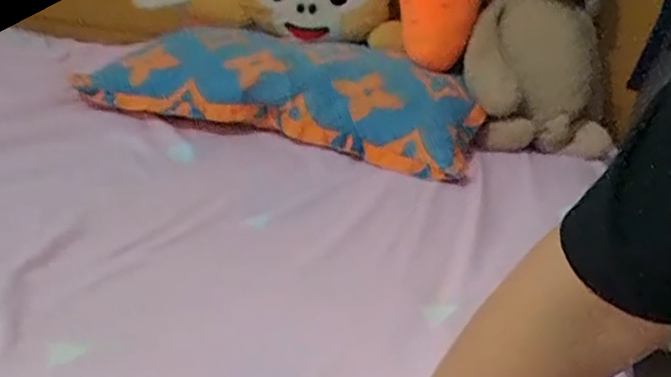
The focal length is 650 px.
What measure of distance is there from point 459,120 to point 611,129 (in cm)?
32.1

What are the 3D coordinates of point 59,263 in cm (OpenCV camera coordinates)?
(-31.3, 8.5, 74.1)

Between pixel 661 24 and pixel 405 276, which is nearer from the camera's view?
pixel 405 276

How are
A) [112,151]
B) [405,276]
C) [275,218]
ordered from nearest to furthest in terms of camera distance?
[405,276], [275,218], [112,151]

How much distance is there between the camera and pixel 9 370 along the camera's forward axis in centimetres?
59.5

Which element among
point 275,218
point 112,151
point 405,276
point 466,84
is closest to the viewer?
point 405,276

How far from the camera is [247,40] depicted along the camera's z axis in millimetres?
1152

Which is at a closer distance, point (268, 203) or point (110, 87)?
point (268, 203)

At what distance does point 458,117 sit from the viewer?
1142 mm

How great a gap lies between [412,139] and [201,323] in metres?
0.504

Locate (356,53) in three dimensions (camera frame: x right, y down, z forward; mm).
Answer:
(38, -254, 1222)

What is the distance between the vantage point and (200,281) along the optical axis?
77.2 centimetres

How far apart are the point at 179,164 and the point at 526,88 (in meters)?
0.622

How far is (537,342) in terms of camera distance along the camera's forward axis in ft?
1.113

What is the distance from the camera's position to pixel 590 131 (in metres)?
1.201

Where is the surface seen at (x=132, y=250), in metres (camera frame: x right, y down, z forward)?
(-0.250, 0.077, 0.800)

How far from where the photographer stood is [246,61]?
1.136 meters

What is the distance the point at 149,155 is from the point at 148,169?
24 mm

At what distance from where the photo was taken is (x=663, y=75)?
125.4 cm

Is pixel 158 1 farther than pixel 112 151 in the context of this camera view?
Yes

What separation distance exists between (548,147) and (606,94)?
0.185 metres

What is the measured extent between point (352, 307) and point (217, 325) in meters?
0.157

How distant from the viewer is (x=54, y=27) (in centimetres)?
160.8
